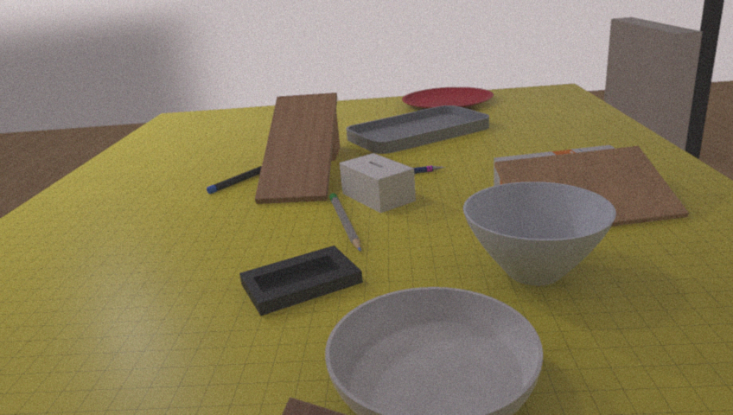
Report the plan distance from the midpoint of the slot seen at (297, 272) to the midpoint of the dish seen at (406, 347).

147 mm

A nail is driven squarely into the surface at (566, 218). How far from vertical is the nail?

58 degrees

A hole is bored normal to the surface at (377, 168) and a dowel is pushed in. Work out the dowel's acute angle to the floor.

88 degrees

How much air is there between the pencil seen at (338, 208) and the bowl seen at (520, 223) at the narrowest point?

98 mm

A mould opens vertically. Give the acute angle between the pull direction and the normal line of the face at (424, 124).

0 degrees

